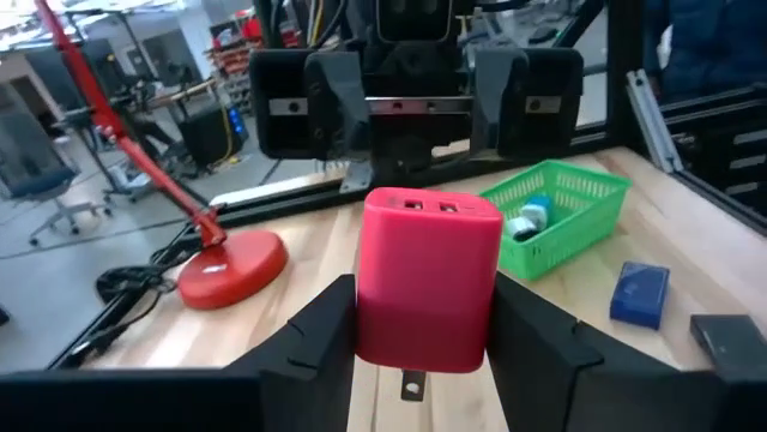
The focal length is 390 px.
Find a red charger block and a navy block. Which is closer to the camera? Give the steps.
Red charger block: at (429, 238), depth ≈ 8.6 cm
Navy block: at (642, 281), depth ≈ 32.1 cm
Compare the depths: 8.6 < 32.1
Closer to the camera: red charger block
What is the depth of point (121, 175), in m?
4.371
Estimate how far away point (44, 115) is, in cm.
354.0
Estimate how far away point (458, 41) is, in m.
0.223
